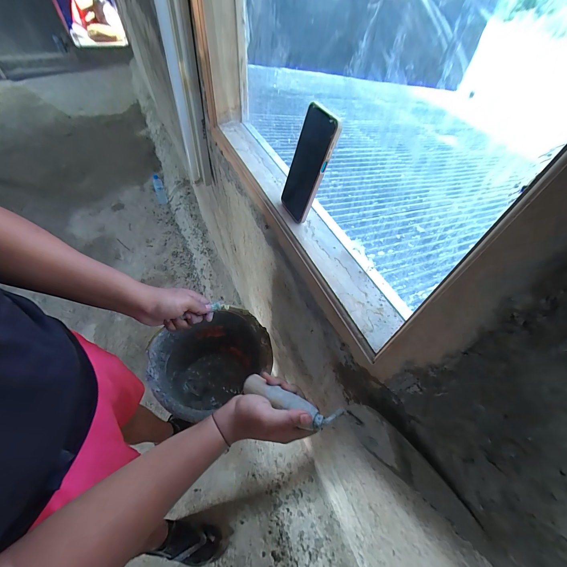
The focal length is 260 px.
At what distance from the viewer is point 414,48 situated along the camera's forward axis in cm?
23.5

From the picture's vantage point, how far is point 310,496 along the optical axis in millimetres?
1009

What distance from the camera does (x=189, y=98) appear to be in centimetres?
70.3

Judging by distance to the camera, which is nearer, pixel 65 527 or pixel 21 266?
pixel 65 527

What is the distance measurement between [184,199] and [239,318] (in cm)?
159.5

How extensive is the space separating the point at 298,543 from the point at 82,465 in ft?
3.043

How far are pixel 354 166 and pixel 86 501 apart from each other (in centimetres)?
82.0

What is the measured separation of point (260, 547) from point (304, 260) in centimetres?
115.1

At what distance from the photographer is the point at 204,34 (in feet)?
1.817

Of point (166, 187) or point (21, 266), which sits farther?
point (166, 187)

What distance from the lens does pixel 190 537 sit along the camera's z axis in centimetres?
90.1

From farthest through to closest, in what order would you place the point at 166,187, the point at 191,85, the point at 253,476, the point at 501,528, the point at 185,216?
the point at 166,187, the point at 185,216, the point at 253,476, the point at 191,85, the point at 501,528

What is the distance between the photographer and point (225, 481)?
1.064m

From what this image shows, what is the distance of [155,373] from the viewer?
0.573 metres

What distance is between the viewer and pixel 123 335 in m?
1.391

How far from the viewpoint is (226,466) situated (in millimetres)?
1094

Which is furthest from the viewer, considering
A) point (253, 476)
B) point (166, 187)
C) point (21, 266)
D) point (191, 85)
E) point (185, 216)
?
point (166, 187)

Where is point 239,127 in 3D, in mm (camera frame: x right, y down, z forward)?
(-112, -401, 666)

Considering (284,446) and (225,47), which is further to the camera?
(284,446)

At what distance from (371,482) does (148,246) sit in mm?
1788

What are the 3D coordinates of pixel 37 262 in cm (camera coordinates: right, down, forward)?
(-33.5, -2.8, 35.3)

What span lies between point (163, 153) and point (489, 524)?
106.31 inches

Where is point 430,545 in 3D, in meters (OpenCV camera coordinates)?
(0.201, 0.358, 0.353)
